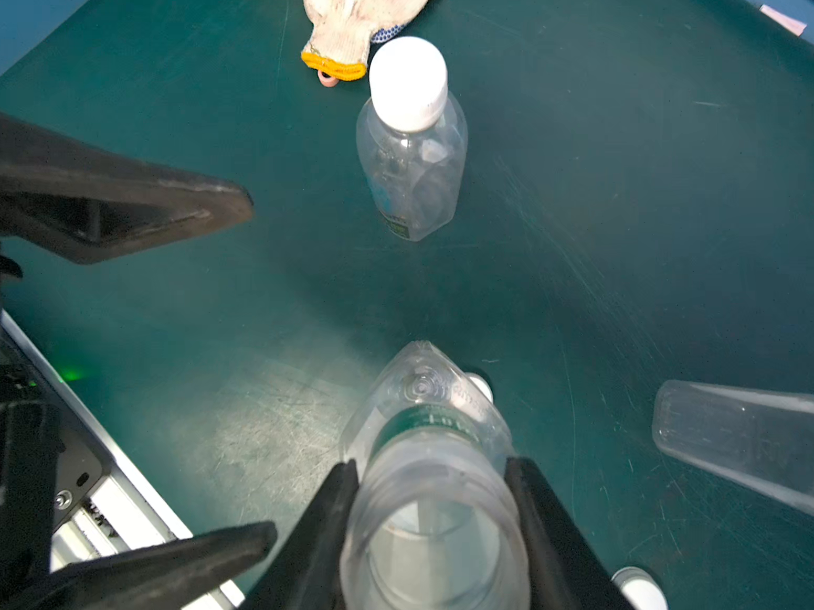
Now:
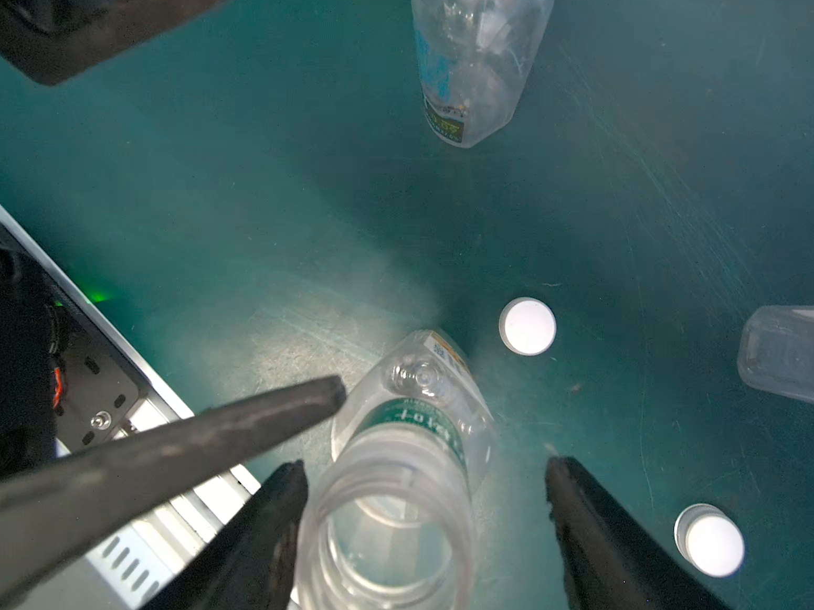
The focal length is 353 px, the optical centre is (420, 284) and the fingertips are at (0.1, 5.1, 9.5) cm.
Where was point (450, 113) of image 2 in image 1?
[395, 220]
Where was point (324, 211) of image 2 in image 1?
[290, 296]
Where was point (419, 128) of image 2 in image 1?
[374, 224]
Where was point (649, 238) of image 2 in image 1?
[572, 318]
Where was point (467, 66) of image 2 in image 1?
[402, 193]
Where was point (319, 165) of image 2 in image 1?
[287, 256]
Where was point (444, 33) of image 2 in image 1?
[382, 171]
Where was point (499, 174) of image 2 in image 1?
[443, 263]
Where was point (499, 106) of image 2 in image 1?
[442, 207]
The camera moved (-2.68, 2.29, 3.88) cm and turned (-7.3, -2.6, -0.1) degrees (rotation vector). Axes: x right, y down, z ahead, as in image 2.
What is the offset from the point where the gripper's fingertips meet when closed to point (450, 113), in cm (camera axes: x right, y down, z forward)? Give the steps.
In image 1: (395, 220)
Lens distortion: small, but non-square pixels can throw off triangulation
Estimated depth ≈ 23.9 cm
Right of the camera ≈ 2.0 cm
Down from the camera ≈ -10.7 cm
From the fingertips = (right, down, depth) - fingertips = (2.0, -10.7, 23.9) - (0.1, 5.1, 9.5) = (1.9, -15.8, 14.4) cm
Would the fingertips close on that exact spot? no
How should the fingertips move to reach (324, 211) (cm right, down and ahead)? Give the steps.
In image 1: (290, 296)
Lens distortion: small, but non-square pixels can throw off triangulation
Estimated depth ≈ 28.7 cm
Right of the camera ≈ -7.8 cm
Down from the camera ≈ -5.5 cm
From the fingertips = (right, down, depth) - fingertips = (-7.8, -5.5, 28.7) - (0.1, 5.1, 9.5) = (-7.9, -10.6, 19.2) cm
Would the fingertips close on that exact spot? no
